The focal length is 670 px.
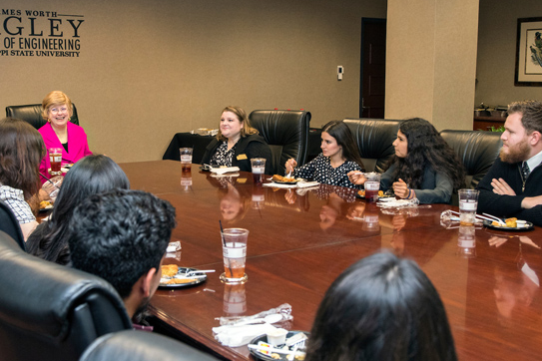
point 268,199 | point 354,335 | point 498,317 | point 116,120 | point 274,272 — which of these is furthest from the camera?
point 116,120

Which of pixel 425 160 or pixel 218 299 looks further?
pixel 425 160

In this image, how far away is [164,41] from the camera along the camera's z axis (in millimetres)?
7482

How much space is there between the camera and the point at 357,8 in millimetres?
9105

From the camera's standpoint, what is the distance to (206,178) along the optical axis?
13.7ft

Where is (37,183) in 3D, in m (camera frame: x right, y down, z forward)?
(-0.95, 0.01, 2.67)

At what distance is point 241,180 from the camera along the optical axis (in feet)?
13.3

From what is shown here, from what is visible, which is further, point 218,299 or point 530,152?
point 530,152

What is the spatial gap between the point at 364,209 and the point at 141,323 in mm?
1587

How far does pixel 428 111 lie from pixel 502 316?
389 centimetres

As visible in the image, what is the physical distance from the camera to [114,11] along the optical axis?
7099 millimetres

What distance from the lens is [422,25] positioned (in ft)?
17.8

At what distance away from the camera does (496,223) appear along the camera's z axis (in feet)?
8.72

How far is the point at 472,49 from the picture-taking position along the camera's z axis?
18.5ft

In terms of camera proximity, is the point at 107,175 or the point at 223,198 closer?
the point at 107,175

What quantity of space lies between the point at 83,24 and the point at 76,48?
266 millimetres

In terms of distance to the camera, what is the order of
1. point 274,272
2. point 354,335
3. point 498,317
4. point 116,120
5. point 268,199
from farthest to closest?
point 116,120 → point 268,199 → point 274,272 → point 498,317 → point 354,335

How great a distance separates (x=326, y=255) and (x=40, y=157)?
1244 mm

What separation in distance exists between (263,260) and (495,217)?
1.10 metres

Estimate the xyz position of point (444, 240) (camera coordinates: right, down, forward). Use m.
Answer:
(0.64, 0.22, 2.50)

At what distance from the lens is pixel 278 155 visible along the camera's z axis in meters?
5.10

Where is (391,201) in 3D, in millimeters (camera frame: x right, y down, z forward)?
(573, 102, 3212)

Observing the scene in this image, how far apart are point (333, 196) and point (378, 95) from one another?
636cm
